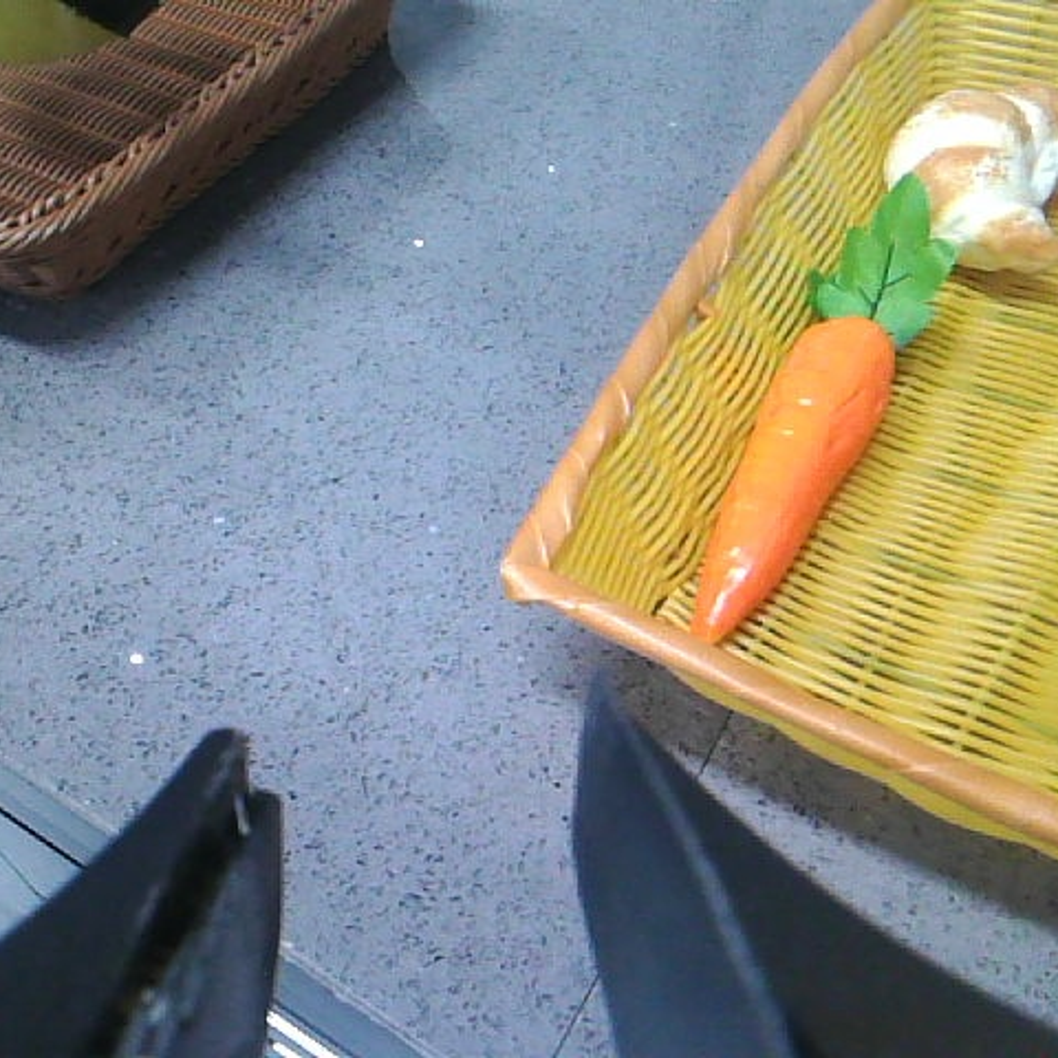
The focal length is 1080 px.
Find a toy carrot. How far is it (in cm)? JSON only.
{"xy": [796, 452], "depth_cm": 35.9}
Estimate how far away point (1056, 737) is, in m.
0.324
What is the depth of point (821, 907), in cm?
7.5
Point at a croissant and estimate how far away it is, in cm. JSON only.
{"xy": [990, 166], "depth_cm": 41.8}
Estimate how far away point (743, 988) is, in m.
0.070
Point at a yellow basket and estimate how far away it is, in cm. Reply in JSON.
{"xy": [649, 331], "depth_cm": 36.3}
